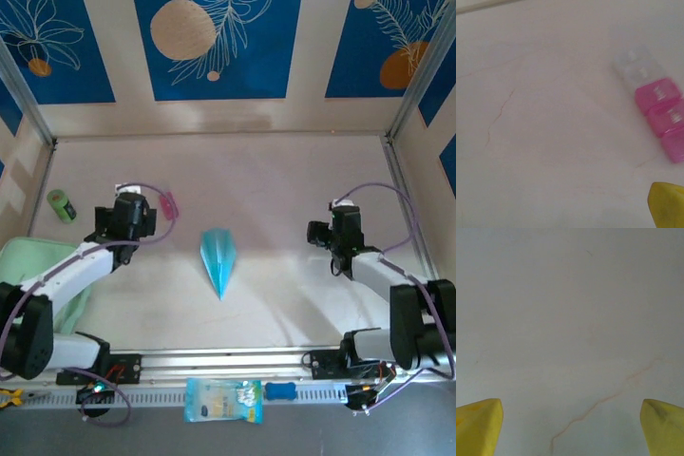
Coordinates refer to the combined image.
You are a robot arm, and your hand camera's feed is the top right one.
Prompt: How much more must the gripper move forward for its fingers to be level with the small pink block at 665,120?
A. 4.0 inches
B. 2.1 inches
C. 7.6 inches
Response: A

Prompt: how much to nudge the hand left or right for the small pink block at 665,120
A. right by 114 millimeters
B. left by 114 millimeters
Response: A

